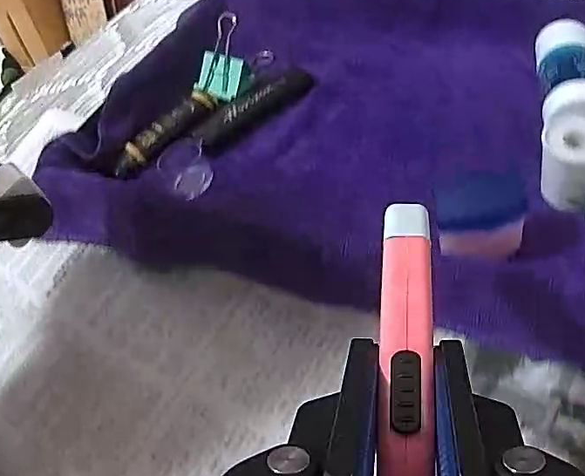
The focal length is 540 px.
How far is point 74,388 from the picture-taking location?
23.3 cm

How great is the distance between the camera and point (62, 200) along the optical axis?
0.932 feet

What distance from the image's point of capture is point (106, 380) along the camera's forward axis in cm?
23.1

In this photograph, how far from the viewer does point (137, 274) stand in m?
0.270

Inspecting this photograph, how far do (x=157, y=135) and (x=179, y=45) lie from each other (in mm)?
83

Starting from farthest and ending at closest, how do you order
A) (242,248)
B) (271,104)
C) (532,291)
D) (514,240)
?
(271,104) → (242,248) → (514,240) → (532,291)

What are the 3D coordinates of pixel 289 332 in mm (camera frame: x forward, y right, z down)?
(222, -2, 39)

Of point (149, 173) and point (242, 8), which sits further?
point (242, 8)

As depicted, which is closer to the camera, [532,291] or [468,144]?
[532,291]

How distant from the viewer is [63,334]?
0.257 meters

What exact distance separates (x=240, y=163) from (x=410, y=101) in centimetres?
10.0

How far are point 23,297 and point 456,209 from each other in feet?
0.794

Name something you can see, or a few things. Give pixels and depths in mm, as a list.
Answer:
- pink utility knife (406, 323): 117 mm

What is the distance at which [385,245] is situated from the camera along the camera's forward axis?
13.2cm

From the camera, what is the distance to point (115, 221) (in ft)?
0.850

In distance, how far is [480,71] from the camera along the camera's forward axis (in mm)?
287

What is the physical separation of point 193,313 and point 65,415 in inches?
3.12

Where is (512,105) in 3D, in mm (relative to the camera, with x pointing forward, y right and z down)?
(263, 115, -72)
